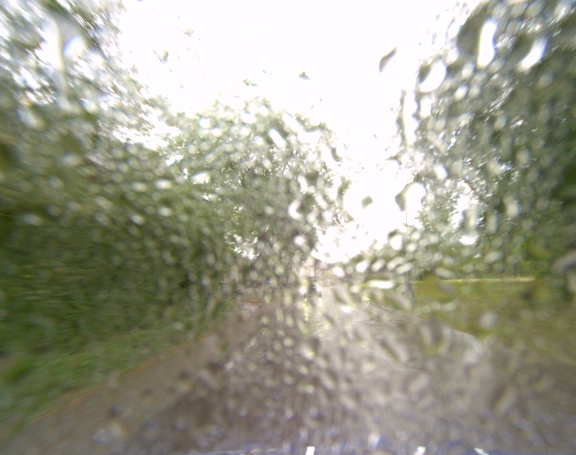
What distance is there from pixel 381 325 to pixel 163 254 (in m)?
7.63

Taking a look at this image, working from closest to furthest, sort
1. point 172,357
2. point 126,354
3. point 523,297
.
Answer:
point 126,354 → point 172,357 → point 523,297

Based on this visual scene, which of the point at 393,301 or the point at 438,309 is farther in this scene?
the point at 393,301

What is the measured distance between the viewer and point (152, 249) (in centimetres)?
767

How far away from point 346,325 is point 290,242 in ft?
89.6

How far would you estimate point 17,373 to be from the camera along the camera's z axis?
13.1ft

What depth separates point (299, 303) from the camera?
77.1 ft

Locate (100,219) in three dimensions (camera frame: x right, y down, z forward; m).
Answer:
(-2.85, -0.07, 5.37)

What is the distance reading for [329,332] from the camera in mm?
10153

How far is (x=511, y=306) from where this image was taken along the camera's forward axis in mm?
11305

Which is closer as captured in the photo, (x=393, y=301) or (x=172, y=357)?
(x=172, y=357)

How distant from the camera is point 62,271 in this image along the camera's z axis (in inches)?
194

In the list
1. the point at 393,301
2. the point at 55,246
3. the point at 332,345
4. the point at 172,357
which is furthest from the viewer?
the point at 393,301

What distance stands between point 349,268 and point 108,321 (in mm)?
49731

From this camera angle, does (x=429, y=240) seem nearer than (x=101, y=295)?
No

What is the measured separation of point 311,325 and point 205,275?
4.25m

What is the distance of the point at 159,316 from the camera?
817 cm

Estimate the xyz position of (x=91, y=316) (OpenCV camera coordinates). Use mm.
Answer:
(-3333, 1541, 5685)

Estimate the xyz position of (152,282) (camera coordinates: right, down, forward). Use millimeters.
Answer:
(-3118, 1315, 7748)

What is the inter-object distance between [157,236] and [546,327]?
10.2 meters

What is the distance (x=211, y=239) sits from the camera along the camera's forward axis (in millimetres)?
10288

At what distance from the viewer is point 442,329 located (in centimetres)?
1048

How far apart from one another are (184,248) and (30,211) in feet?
19.9
